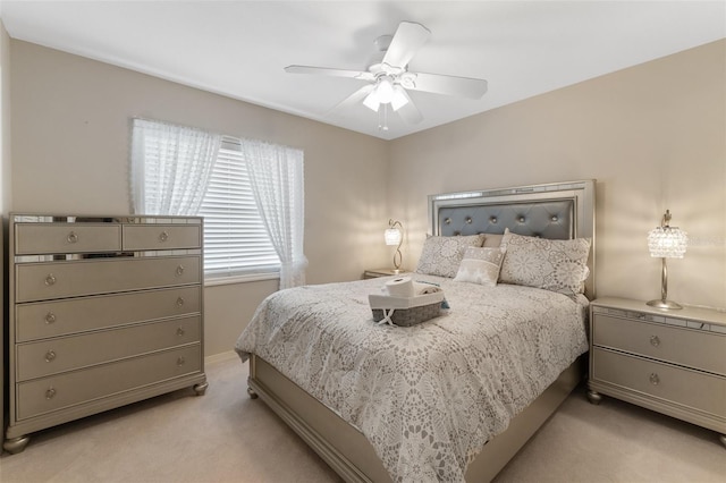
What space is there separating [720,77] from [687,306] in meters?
1.53

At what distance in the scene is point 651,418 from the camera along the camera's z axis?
2066mm

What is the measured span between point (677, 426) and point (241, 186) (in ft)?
12.3

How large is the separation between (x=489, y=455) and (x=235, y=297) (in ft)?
8.10

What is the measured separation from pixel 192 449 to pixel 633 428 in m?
2.64

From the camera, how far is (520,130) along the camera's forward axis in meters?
3.06

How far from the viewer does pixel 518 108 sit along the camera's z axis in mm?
3053

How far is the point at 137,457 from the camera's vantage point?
1712 mm

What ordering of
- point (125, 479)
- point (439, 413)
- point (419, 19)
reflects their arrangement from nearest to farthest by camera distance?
point (439, 413), point (125, 479), point (419, 19)

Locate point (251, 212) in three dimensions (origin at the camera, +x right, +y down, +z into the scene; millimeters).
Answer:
(-1122, -290, 3197)

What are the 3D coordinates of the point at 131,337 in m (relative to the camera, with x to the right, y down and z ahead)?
(-1.52, 0.63, 2.09)

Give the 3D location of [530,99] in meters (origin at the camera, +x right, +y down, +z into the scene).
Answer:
(1.56, -1.33, 2.97)

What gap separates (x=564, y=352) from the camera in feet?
6.42

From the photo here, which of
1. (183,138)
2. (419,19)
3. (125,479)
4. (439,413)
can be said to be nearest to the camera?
(439,413)

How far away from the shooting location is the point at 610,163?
254cm

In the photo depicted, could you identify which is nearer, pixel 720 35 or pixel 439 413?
pixel 439 413

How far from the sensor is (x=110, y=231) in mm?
2008

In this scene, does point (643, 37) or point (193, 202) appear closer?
point (643, 37)

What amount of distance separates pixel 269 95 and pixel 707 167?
339cm

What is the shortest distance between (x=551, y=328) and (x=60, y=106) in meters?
3.57

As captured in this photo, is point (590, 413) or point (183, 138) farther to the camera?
point (183, 138)

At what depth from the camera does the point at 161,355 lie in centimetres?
220

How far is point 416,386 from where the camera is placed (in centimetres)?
114
